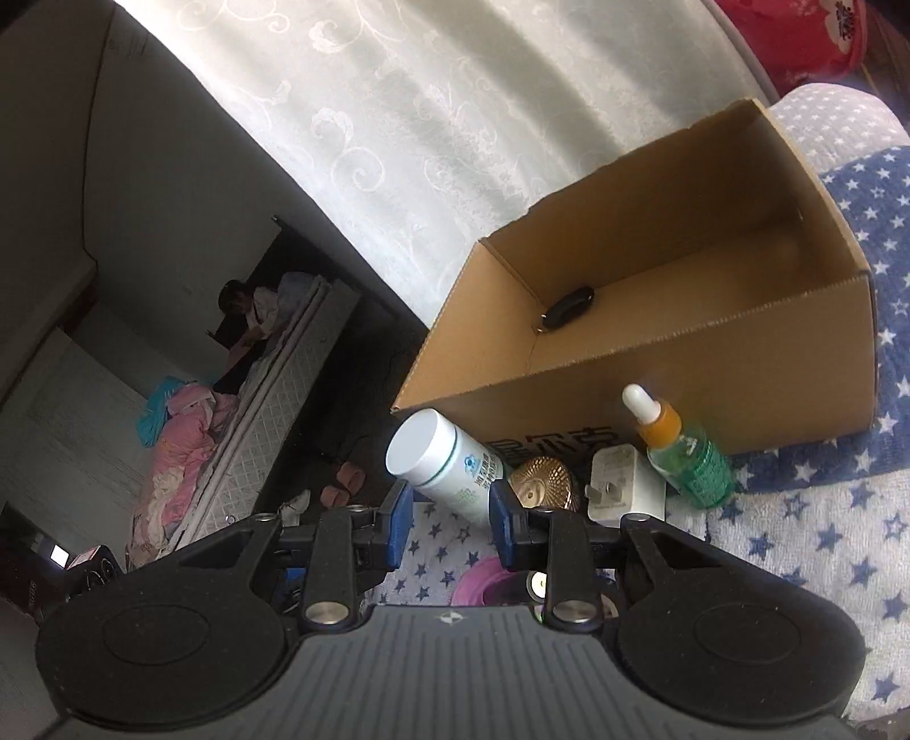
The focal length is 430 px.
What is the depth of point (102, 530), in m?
2.61
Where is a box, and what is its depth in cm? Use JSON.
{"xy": [711, 365], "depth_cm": 15.6}
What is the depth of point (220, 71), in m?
0.34
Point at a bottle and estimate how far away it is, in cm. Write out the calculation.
Pixel: (450, 456)
Edge pixels: (429, 497), (469, 436)
Span in the image = sqrt((469 - 429)^2 + (497 - 436)^2) = 73 px
Physical span: about 4.8 cm
Depth = focal length * physical span / span in the image = 430 * 4.8 / 73 = 28.3 cm
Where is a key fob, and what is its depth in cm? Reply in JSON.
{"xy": [569, 303], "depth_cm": 39.9}
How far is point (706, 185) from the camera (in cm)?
26.6
